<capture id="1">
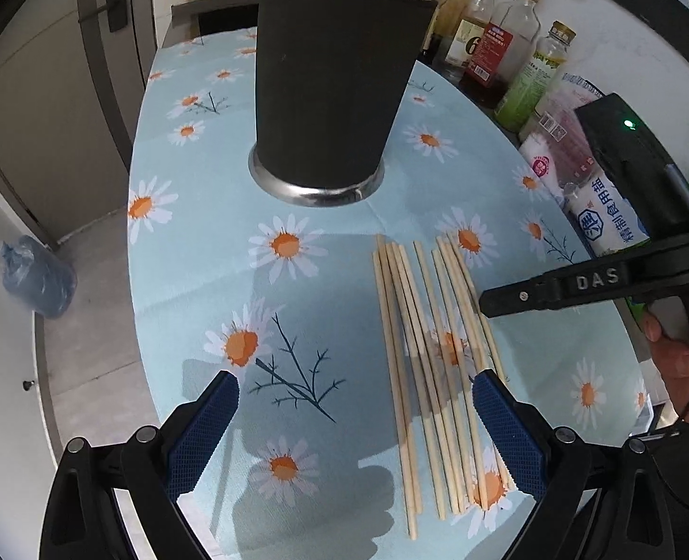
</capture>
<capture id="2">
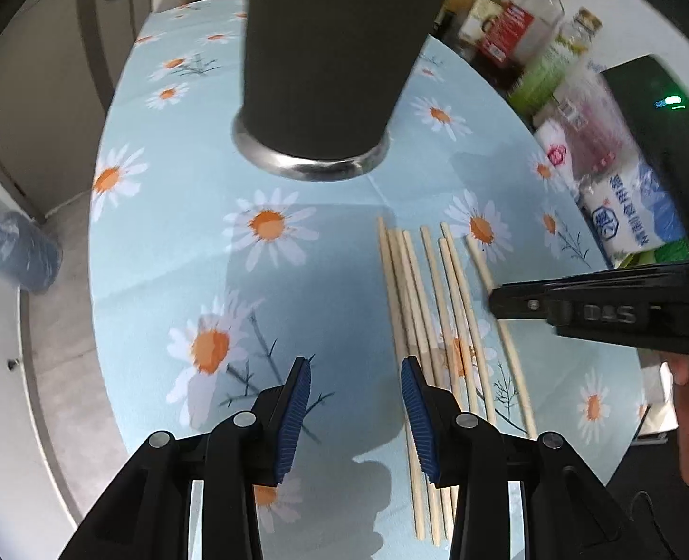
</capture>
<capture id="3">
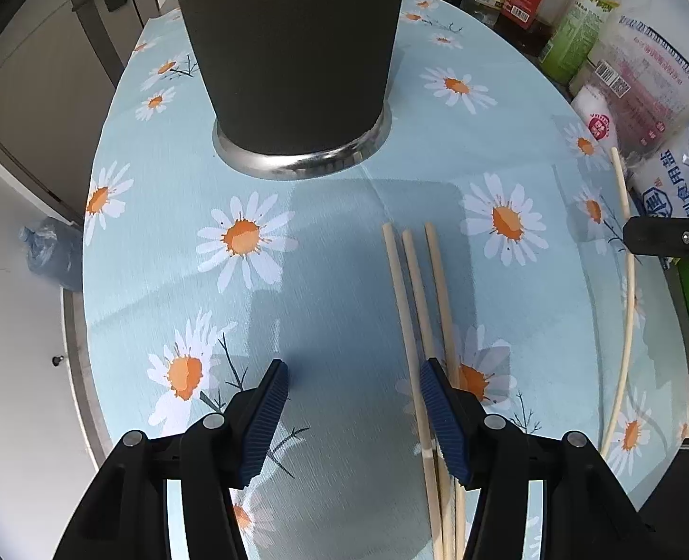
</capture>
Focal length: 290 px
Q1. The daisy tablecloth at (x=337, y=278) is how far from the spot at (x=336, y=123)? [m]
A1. 0.081 m

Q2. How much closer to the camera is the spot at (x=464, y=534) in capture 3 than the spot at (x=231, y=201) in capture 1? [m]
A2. 0.114 m

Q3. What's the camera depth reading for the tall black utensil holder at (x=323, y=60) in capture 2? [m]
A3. 0.111 m

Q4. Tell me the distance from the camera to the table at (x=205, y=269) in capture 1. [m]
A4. 0.185 m

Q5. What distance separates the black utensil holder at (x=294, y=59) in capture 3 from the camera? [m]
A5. 0.093 m

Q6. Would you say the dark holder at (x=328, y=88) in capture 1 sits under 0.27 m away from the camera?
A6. Yes

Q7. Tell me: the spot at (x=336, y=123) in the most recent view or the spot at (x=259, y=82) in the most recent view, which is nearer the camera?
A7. The spot at (x=259, y=82) in the most recent view

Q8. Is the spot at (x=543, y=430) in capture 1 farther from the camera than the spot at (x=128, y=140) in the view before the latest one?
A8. No

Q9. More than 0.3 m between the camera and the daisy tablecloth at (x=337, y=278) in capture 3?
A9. No

